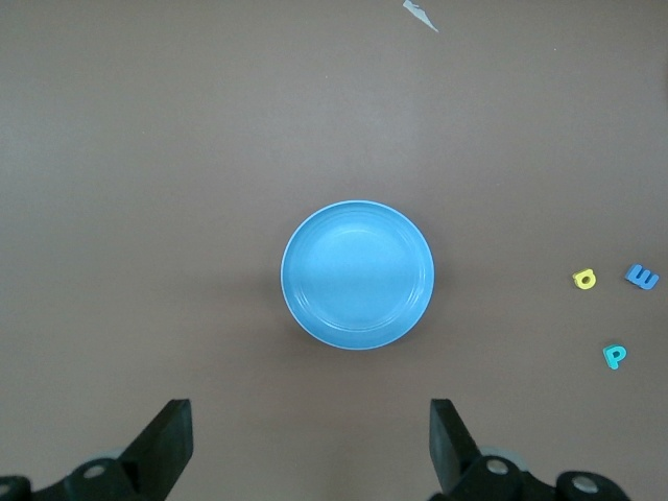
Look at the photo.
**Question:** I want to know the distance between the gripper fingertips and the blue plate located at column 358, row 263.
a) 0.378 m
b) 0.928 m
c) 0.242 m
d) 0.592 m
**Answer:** a

